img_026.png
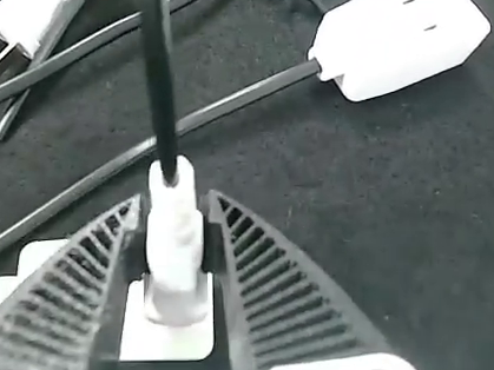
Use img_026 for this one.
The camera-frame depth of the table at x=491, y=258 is 17 centimeters.
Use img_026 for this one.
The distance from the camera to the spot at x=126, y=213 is 12 centimeters.
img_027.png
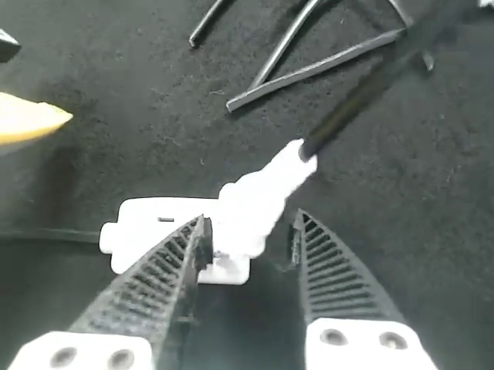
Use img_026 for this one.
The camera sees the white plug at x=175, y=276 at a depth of 12 centimeters.
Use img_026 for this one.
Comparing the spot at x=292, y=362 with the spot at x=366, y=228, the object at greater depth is the spot at x=366, y=228.
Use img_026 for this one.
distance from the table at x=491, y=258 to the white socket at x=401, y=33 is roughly 7 centimeters
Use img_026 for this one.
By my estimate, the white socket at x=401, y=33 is 17 centimeters from the camera.
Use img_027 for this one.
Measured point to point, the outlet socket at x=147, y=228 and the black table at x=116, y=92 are 7 centimeters apart.
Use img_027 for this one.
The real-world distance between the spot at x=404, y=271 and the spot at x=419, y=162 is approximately 5 centimeters.
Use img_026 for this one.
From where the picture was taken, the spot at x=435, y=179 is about 17 centimeters away.
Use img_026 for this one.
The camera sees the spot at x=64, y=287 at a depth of 10 centimeters.
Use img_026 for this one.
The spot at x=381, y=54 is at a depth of 17 centimeters.
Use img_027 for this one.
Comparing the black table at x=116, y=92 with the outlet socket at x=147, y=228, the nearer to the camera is the outlet socket.
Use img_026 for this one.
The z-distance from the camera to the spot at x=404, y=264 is 16 centimeters.
